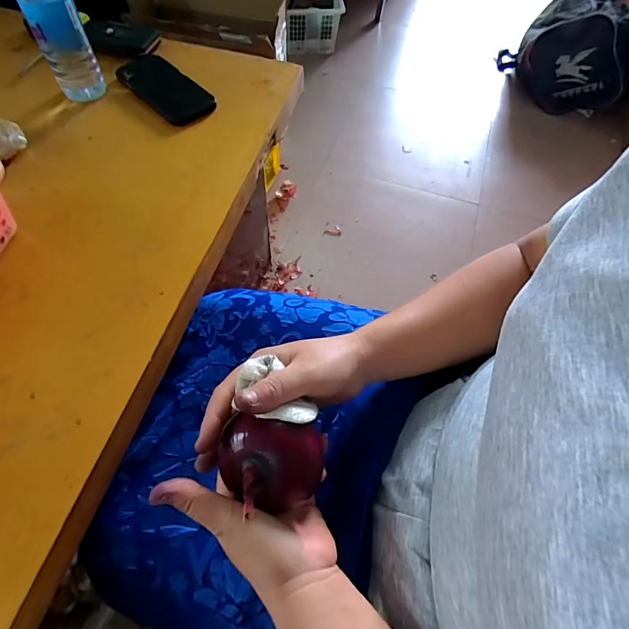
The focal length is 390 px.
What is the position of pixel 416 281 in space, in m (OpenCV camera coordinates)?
(0.263, -0.085, 1.002)

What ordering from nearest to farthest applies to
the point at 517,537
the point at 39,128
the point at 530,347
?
the point at 517,537 → the point at 530,347 → the point at 39,128

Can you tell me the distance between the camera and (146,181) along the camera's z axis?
49.2 centimetres

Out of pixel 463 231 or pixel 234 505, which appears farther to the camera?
pixel 463 231

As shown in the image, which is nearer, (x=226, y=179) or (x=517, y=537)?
(x=517, y=537)

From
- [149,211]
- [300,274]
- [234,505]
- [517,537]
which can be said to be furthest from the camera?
[300,274]

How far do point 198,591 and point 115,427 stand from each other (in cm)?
15.4

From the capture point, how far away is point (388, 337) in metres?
0.31

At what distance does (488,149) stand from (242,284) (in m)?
0.94

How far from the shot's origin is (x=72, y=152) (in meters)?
0.53

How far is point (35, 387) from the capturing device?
1.183ft

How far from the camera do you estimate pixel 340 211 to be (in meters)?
1.10

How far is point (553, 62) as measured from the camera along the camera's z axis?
1248 millimetres

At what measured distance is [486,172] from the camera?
1.20 meters

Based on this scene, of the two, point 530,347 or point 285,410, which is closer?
point 530,347

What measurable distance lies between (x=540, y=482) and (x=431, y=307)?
0.633ft

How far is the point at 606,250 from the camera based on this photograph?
0.18 metres

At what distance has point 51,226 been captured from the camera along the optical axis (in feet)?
1.52

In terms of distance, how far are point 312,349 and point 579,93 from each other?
150.4cm

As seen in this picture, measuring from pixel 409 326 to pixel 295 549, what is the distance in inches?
7.15

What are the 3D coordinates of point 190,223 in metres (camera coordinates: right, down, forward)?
(-0.146, -0.108, 0.460)

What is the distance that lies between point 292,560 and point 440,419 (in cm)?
15.1

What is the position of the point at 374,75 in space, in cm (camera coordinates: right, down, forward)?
(23.3, -93.6, 152.4)
